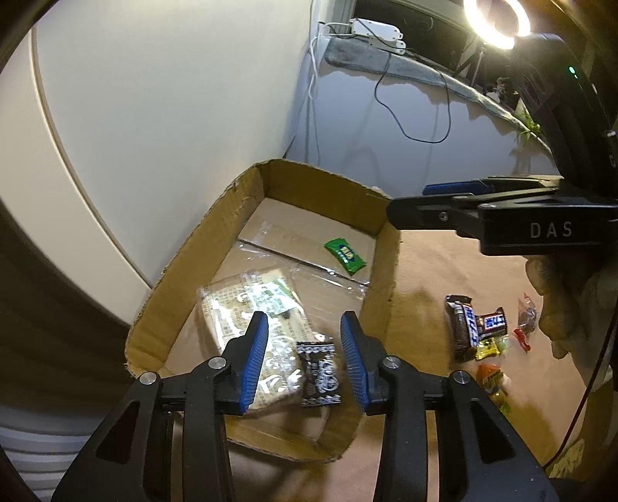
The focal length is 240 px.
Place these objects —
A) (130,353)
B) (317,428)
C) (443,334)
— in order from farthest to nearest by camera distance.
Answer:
(443,334) > (317,428) > (130,353)

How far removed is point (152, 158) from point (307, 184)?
179mm

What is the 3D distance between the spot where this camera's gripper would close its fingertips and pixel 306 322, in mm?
56

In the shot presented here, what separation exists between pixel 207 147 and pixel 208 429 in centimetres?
24.3

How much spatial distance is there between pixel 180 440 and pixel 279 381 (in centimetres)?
11.4

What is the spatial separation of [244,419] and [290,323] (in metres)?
0.094

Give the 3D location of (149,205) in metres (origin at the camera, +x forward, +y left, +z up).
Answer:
(0.147, 0.119, 0.043)

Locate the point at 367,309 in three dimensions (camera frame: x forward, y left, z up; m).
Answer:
(0.221, -0.059, -0.047)

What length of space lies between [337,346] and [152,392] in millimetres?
175

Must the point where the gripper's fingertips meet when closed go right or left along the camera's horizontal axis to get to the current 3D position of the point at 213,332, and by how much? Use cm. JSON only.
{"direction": "left", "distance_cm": 7.0}

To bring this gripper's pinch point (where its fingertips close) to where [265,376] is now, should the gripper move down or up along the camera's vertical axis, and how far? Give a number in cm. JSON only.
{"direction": "down", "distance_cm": 4.4}

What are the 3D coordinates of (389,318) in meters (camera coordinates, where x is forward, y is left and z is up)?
(0.173, -0.064, -0.044)

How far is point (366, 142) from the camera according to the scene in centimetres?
64.7

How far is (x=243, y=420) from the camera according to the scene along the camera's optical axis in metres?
0.158

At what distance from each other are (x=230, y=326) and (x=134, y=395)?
0.110 meters

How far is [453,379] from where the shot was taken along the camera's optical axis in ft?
0.204

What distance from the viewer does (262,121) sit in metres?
0.349

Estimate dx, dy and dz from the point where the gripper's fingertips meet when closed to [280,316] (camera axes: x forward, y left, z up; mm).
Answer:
(46, 20, -7)

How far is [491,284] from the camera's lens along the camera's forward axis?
0.281m

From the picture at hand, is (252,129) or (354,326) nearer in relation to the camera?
(354,326)

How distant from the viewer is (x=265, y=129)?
0.379 m

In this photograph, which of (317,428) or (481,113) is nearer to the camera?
(317,428)

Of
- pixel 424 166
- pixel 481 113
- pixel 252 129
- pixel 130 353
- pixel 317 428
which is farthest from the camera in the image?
pixel 424 166

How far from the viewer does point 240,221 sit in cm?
25.4

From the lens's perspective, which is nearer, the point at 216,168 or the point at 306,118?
the point at 216,168

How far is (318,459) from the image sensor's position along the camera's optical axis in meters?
0.110

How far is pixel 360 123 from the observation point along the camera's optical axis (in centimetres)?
60.0
